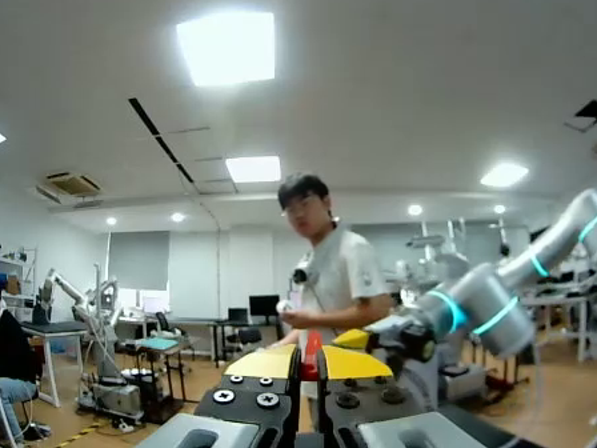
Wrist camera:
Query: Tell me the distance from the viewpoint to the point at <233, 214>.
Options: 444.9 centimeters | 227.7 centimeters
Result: 444.9 centimeters
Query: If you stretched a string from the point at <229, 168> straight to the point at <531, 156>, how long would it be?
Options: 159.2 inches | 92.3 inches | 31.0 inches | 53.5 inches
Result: 159.2 inches
